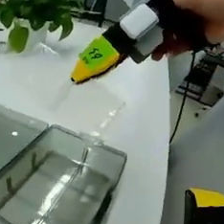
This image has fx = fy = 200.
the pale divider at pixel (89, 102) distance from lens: 468 mm
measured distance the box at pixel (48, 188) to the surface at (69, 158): 65 mm
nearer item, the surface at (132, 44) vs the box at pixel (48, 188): the surface at (132, 44)
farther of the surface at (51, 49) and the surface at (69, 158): the surface at (51, 49)
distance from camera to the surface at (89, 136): 359 mm
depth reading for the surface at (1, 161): 217 mm
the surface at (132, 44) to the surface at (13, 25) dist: 555 mm
